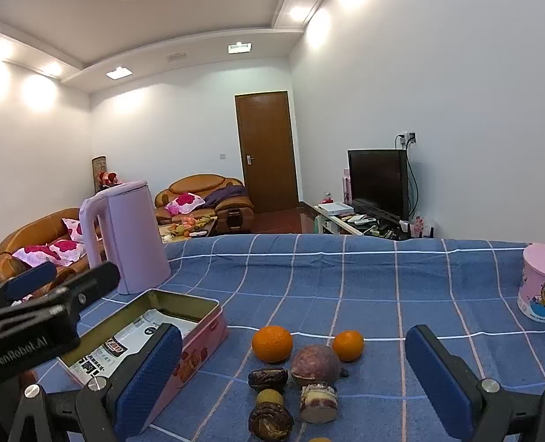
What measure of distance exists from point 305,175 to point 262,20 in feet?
8.23

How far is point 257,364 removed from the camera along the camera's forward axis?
0.895 feet

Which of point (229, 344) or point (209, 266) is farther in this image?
point (209, 266)

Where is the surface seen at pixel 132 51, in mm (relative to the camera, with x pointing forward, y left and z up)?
(2859, 1972, 2400)

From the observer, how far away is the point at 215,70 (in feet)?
13.11

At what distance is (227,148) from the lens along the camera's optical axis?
427.7 cm

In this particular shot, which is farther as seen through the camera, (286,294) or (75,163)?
(75,163)

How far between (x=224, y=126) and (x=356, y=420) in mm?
4458

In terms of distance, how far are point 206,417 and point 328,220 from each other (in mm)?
2168

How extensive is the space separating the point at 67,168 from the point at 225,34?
289.3cm

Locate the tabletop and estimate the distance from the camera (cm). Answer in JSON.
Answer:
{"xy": [421, 279], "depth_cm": 36.8}

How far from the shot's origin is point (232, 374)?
0.852 ft

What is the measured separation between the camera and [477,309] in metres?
0.29

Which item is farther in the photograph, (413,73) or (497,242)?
(413,73)

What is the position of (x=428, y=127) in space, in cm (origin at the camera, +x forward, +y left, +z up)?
(133.8, -89.8, 57.7)

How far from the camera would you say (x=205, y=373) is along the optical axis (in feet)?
0.87

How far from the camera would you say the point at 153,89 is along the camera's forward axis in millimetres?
3876

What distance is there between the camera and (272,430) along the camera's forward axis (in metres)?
0.16
